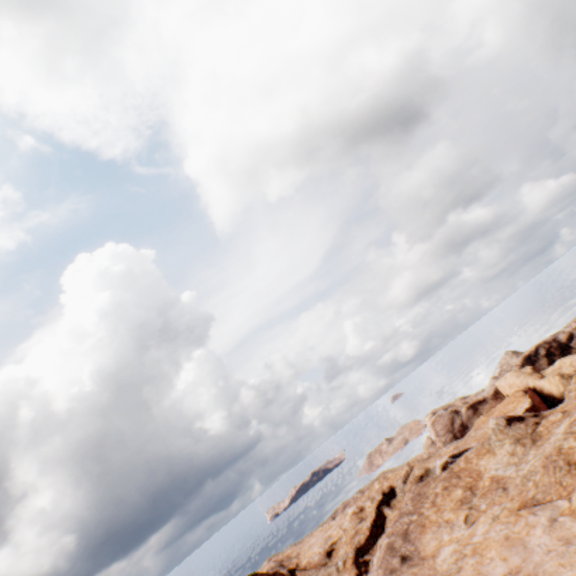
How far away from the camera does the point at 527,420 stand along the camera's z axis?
50350 mm

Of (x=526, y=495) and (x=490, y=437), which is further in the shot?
(x=490, y=437)

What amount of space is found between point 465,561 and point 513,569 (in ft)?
14.4

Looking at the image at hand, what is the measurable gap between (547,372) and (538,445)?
35.8 m

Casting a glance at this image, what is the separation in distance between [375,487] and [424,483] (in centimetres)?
2086

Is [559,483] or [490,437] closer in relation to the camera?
[559,483]

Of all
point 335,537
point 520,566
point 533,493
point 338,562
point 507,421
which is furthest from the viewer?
point 335,537

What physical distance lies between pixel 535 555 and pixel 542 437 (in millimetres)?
22041

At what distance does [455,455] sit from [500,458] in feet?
33.0

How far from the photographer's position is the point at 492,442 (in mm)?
50685

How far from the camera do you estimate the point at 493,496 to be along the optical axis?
41.4 metres

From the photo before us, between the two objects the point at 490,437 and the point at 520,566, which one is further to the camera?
the point at 490,437

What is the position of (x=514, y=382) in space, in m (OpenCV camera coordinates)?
(34.78, 14.30, 77.75)

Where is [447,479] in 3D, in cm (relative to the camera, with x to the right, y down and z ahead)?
(1558, 1915, 5011)

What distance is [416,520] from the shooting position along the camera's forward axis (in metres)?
44.8

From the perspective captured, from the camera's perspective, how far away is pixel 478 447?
5316cm

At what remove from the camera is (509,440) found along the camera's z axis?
4872cm

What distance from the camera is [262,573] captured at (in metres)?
48.6

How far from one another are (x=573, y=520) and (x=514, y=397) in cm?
4691

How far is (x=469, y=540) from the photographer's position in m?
33.3

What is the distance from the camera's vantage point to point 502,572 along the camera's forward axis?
27611 millimetres

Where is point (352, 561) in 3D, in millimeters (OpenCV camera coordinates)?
(6544, 30003, 54040)

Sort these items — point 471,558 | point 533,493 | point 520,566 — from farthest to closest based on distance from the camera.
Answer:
point 533,493 → point 471,558 → point 520,566
